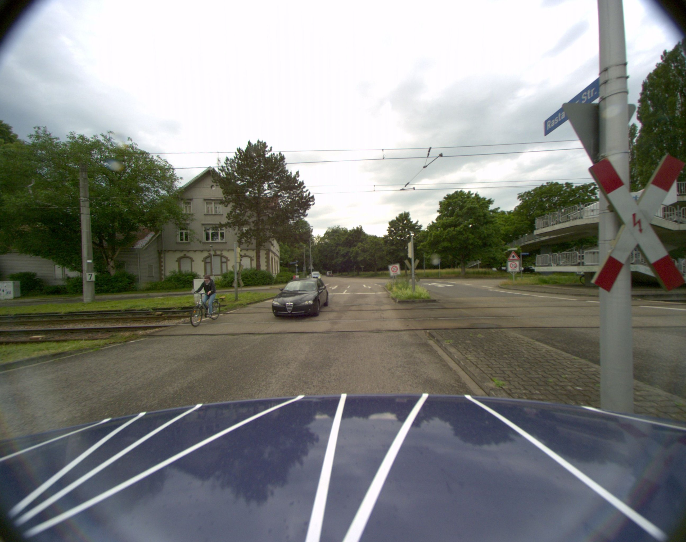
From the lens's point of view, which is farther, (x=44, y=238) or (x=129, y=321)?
(x=44, y=238)

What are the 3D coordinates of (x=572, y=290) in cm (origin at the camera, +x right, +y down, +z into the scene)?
(1238, 93, 1311)

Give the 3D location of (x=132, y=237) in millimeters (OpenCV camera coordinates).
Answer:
(-21401, -3655, 24291)

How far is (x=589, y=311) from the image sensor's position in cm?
774

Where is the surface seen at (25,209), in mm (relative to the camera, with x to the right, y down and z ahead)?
(-23316, -4681, 17621)

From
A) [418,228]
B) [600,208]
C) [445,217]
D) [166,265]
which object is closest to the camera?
[600,208]

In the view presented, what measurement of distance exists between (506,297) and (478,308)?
12.8 feet

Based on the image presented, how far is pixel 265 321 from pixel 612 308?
478 inches

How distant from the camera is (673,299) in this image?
9.68 m

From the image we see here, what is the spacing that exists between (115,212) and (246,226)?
42.2 ft

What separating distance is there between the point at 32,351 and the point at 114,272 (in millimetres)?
24350

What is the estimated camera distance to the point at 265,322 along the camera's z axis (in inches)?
350

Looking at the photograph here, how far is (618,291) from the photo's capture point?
1169 centimetres

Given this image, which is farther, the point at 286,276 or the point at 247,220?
the point at 286,276

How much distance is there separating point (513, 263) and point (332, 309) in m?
17.6

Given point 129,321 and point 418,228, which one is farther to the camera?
point 418,228

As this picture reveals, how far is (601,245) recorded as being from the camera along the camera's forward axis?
16049mm

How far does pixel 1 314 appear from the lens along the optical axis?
12414 mm

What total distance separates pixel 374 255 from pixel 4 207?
157ft

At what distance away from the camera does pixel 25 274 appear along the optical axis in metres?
22.9

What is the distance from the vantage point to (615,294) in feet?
37.5

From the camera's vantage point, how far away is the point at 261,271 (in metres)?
28.9

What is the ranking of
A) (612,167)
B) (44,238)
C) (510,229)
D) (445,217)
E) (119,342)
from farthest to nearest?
(510,229) > (445,217) > (44,238) > (119,342) > (612,167)
